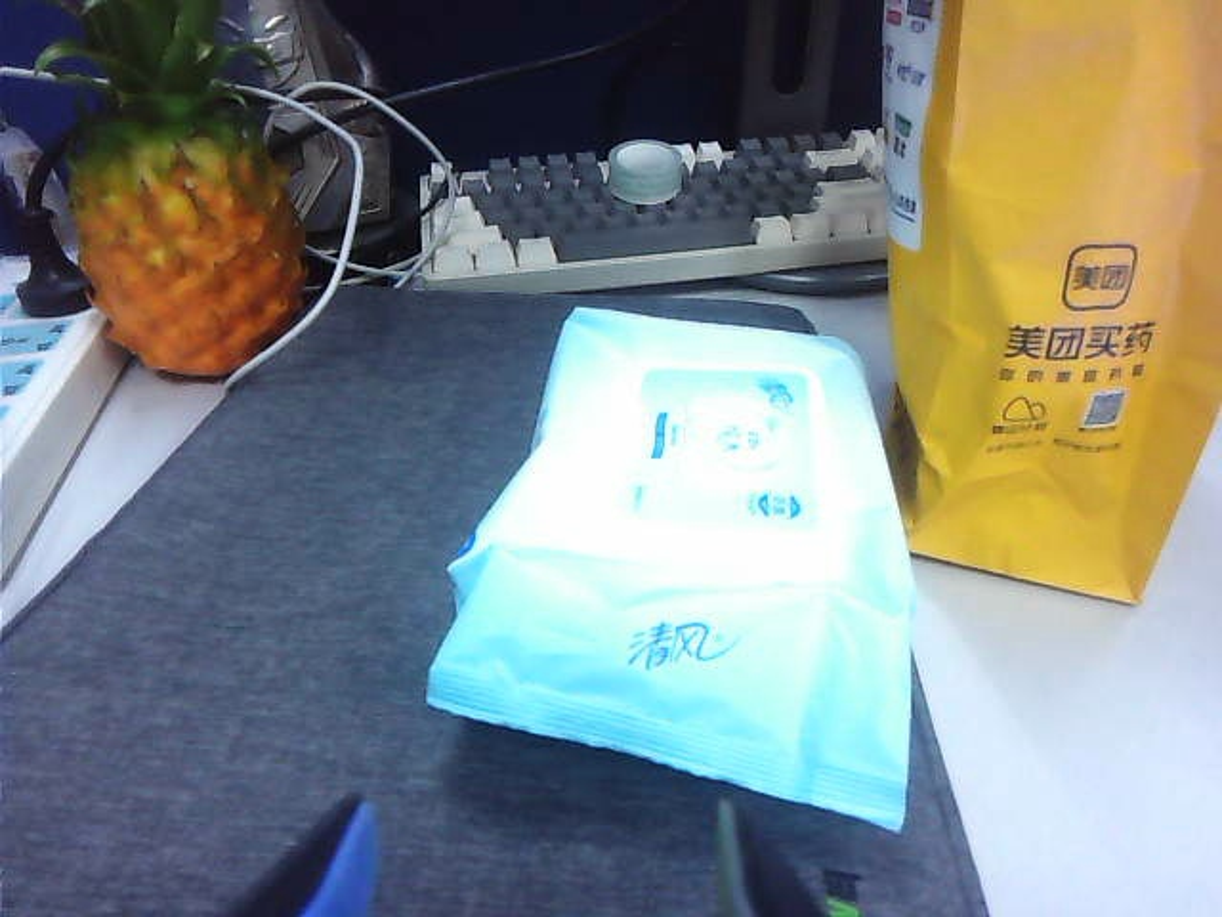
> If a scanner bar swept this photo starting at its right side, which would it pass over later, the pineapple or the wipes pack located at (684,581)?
the pineapple
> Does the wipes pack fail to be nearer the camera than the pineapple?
no
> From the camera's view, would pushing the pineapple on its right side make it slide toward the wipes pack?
no
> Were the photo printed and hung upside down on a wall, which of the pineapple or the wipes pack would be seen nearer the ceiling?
the wipes pack
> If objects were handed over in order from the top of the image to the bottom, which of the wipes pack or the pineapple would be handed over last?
the wipes pack
